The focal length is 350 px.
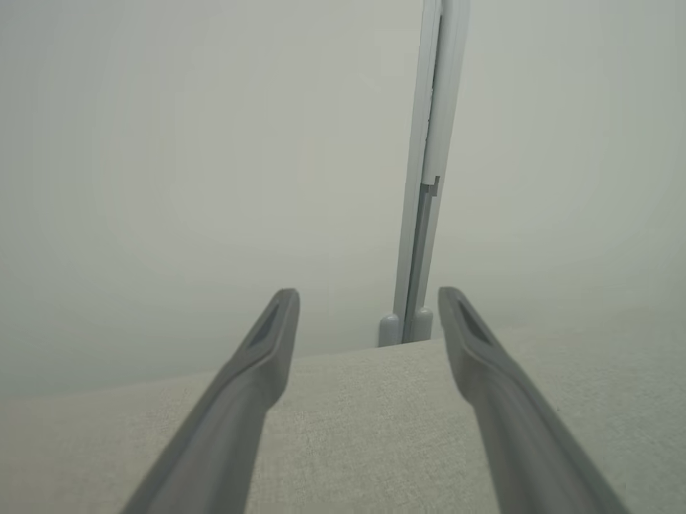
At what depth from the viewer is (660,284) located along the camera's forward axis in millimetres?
840

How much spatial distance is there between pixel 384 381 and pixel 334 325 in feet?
1.133

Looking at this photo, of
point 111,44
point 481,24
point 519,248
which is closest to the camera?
point 111,44

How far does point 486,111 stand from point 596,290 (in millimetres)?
553

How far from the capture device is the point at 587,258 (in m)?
0.758

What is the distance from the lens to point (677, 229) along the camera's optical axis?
78.5 cm

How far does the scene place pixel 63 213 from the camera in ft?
1.542

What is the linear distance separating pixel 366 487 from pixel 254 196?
422 millimetres

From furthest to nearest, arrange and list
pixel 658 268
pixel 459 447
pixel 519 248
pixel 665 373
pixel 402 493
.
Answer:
pixel 658 268 → pixel 519 248 → pixel 665 373 → pixel 459 447 → pixel 402 493

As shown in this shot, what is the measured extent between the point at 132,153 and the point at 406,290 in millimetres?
481

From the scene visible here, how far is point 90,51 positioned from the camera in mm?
424

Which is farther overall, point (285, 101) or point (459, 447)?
point (285, 101)

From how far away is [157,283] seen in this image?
53.2 centimetres

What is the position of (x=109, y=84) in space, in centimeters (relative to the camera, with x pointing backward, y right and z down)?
(-44.0, -27.8, -20.7)

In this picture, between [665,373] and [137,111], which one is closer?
[665,373]

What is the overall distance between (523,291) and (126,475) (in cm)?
76.0

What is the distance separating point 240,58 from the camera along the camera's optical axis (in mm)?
468

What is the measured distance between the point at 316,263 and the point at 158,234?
0.233 m

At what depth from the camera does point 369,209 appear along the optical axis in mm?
588

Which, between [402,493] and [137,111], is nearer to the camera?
[402,493]

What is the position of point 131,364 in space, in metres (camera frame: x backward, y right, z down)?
(-0.561, -0.329, 0.169)

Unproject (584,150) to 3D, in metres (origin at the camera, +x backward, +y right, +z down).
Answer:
(-0.654, 0.480, -0.214)

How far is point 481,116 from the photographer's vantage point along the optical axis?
58.5cm
